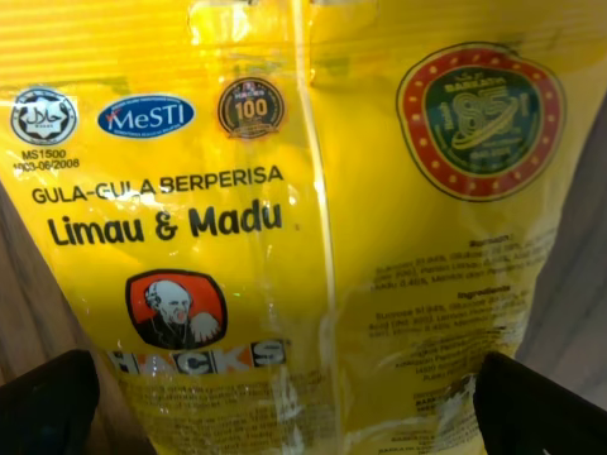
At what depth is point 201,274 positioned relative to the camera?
7.1 centimetres

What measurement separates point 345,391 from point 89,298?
0.054m

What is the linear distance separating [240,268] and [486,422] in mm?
66

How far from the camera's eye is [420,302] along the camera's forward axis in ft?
0.257

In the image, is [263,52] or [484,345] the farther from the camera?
[484,345]

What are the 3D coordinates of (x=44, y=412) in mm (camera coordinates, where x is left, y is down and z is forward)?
(49, 35, 75)

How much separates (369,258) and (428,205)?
0.013 metres

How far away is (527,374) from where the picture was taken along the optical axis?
8.0cm

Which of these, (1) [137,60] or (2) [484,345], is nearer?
(1) [137,60]

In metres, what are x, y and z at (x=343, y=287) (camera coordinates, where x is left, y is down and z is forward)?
(-0.007, 0.011, 0.075)

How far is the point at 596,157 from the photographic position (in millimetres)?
113

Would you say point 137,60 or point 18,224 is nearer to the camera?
point 137,60

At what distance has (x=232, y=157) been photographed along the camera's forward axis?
0.067m

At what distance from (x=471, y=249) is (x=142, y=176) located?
59 mm

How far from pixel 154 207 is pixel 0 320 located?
65 millimetres

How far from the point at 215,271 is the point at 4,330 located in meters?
0.069

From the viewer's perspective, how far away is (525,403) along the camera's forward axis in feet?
0.252

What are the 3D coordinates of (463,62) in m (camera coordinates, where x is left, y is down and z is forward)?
(-0.027, -0.027, 0.069)

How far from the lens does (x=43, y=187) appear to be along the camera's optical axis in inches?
2.58

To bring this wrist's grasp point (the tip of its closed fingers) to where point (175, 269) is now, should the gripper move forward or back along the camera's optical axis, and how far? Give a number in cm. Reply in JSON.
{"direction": "back", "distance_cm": 2.5}

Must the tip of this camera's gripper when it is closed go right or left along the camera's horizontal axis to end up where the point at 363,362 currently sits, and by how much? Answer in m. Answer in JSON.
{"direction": "right", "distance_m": 0.018}

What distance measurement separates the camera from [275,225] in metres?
0.069

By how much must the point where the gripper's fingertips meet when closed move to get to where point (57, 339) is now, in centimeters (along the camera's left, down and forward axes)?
(5.9, -0.4, 0.9)

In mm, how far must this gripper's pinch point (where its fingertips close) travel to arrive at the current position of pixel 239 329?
25

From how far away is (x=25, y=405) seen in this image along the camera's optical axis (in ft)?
0.226
